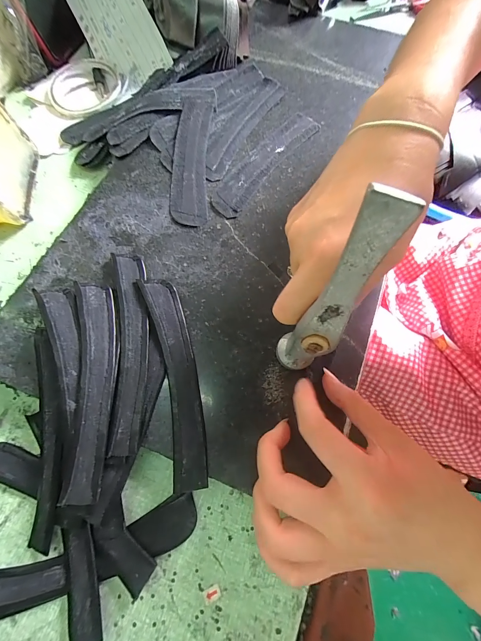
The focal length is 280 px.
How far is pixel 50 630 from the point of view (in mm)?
184

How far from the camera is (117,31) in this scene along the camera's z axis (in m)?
0.349

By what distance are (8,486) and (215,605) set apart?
6.91 inches

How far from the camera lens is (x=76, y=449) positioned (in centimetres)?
19.0

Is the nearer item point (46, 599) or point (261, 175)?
point (46, 599)

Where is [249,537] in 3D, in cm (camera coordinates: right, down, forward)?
(0.7, 16.0, 20.5)

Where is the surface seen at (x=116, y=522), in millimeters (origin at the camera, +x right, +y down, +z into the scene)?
(-87, 142, 195)

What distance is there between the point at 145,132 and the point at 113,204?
96 millimetres

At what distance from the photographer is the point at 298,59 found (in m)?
0.359

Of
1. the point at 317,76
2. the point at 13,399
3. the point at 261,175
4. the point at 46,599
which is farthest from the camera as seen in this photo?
the point at 317,76

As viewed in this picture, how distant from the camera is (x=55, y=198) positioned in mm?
311

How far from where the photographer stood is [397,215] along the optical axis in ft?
0.359

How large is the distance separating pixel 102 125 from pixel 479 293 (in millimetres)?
469

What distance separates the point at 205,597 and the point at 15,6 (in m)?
0.615

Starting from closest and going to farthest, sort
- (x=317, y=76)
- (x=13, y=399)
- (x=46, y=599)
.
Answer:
(x=46, y=599)
(x=13, y=399)
(x=317, y=76)

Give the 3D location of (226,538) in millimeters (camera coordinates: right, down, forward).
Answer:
(-10, 161, 204)

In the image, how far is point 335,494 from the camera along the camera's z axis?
0.156m

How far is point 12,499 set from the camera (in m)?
0.210

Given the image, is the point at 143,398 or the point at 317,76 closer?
the point at 143,398

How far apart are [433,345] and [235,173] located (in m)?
0.292

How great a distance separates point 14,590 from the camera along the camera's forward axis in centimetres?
18.7

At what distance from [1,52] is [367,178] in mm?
482

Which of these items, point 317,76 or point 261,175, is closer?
point 261,175
